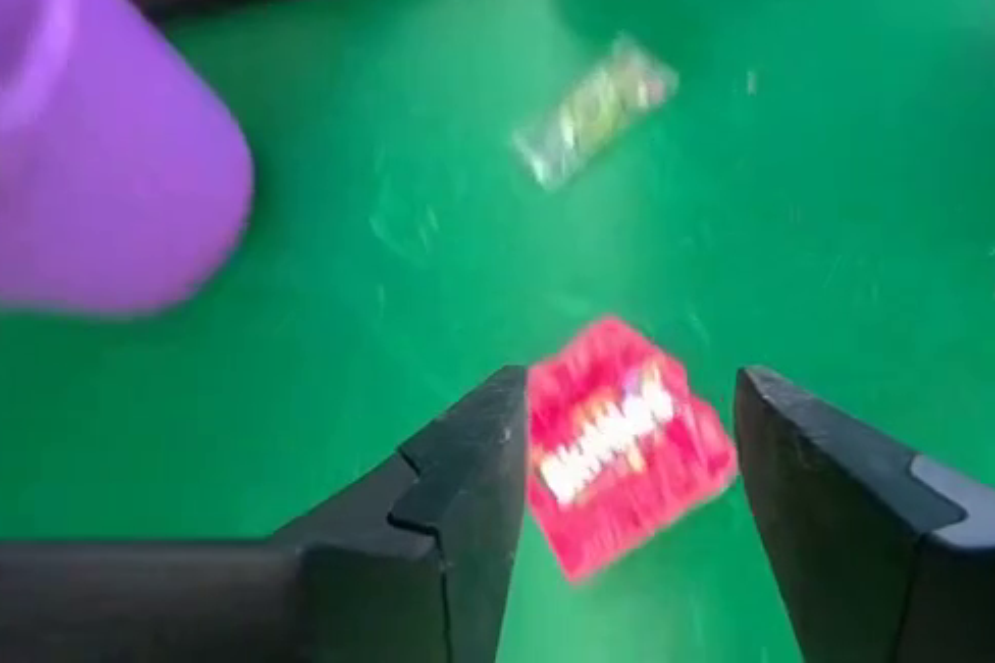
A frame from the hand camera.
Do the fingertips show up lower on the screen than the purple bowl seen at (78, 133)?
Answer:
Yes.
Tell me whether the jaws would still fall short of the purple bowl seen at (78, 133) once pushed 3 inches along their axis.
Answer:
yes
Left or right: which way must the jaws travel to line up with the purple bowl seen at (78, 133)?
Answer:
I'm going with left.
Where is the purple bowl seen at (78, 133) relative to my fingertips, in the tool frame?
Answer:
You'd move 7.0 inches to the left, 1.1 inches up and 5.0 inches forward.
